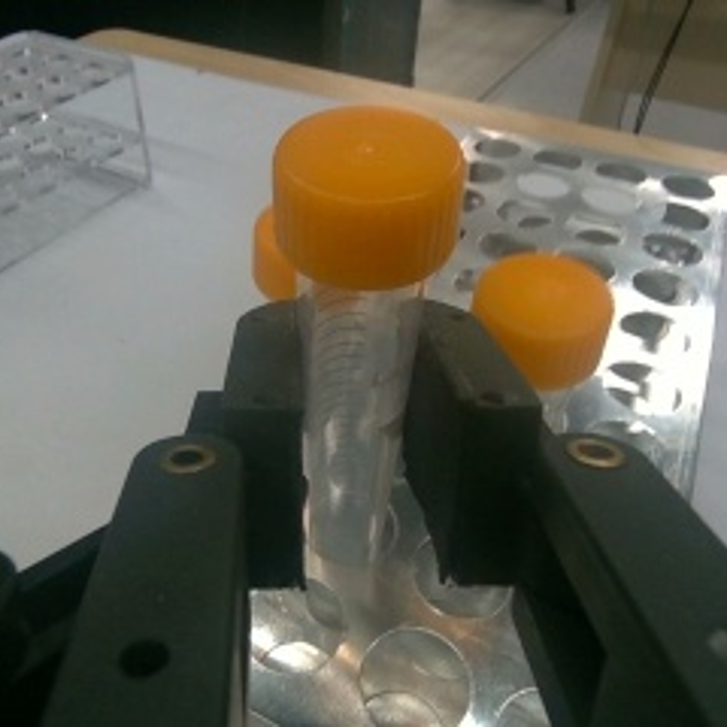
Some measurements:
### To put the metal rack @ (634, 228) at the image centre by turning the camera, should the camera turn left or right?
right

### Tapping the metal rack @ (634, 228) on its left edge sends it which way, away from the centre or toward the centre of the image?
away from the centre

